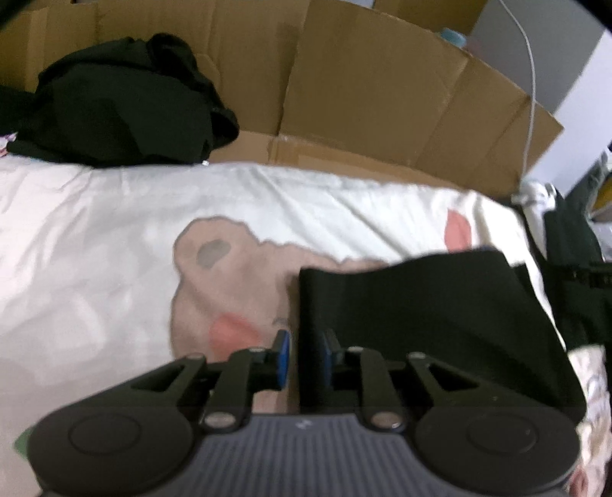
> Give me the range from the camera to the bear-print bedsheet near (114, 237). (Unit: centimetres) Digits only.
21.1
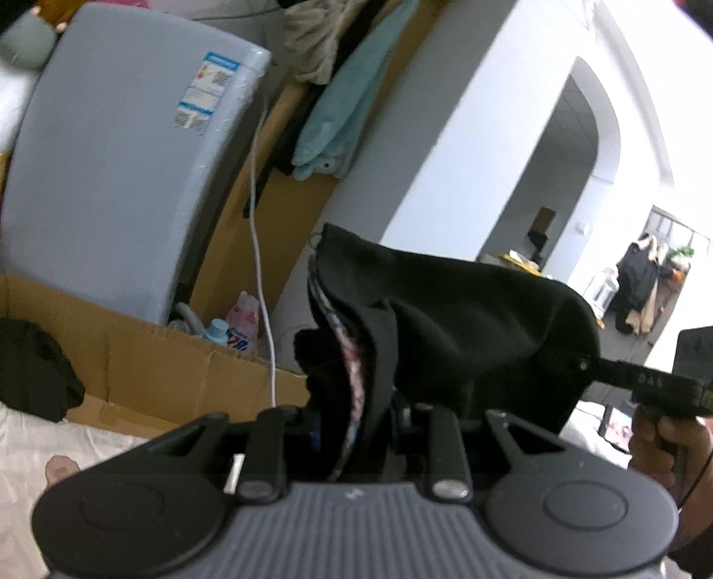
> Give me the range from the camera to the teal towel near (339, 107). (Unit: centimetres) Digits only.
64.0
